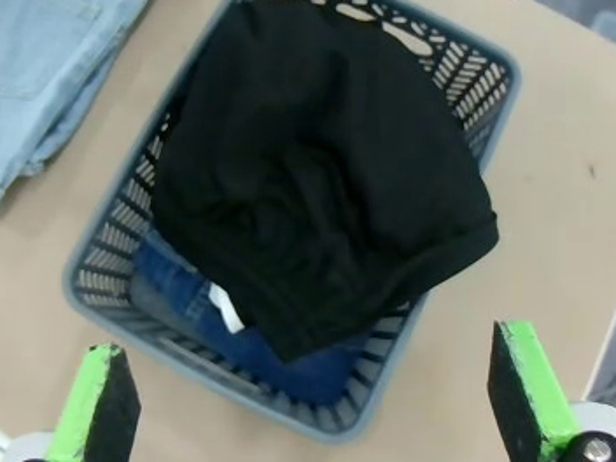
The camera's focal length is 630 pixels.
Quick one: depth of the spot at (377, 189)?
Answer: About 37.7 centimeters
Between the spot at (462, 13) and the spot at (49, 406), what's the distance?
Answer: About 52.9 centimeters
Estimate the camera's range to the spot at (49, 406).
Answer: About 51.2 centimeters
Let me know the depth of the spot at (560, 163).
Answer: About 55.7 centimeters
For my depth test, please say which of the spot at (462, 13) and the spot at (473, 60) is the farther object.
Answer: The spot at (462, 13)
Tell me the distance between the spot at (321, 56) and the spot at (398, 28).
Answer: About 13.6 centimeters
How far do you reckon the spot at (473, 60) is from the spot at (560, 163)?
Answer: About 16.2 centimeters
closest to cam between the spot at (398, 28) and the spot at (321, 56)?
Answer: The spot at (321, 56)
